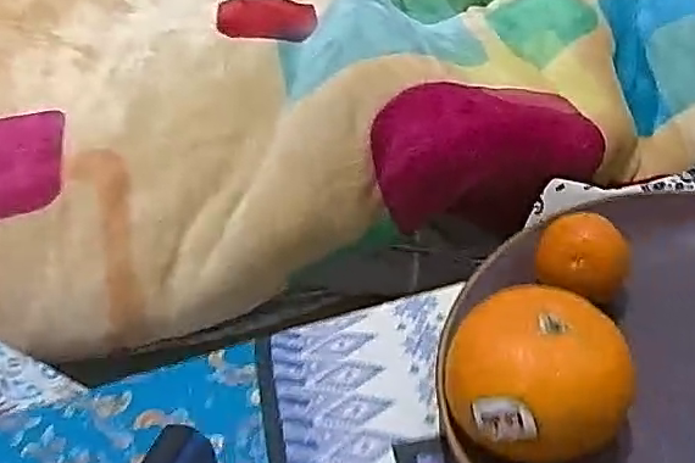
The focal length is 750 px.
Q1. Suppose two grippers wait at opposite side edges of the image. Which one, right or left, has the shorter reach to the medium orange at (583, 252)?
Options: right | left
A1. right

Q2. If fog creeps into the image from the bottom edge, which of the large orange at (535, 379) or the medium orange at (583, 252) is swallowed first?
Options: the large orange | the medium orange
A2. the large orange

